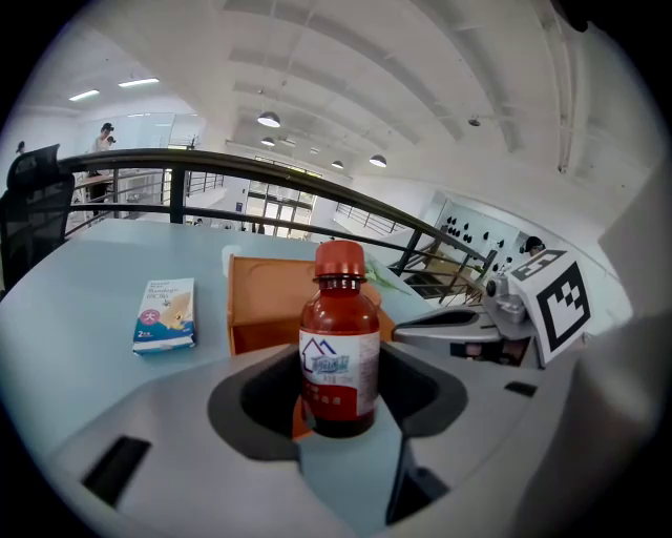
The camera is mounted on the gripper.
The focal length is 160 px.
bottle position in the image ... (339, 346)
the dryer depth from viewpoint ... Dryer not visible.
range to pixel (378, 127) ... 367.9 cm.
